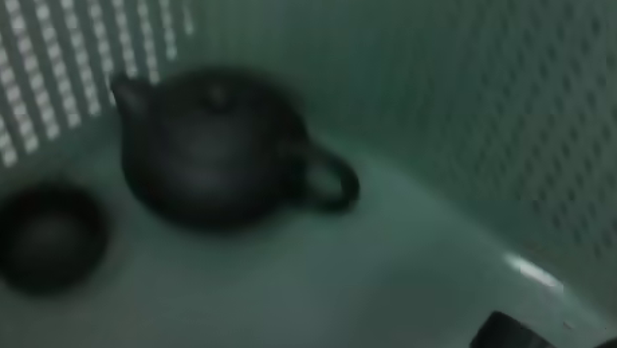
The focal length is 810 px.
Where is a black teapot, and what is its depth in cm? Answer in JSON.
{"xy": [219, 149], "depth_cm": 33.4}
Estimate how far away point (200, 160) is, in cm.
33.3
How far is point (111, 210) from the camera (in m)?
0.361
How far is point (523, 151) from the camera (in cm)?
32.6
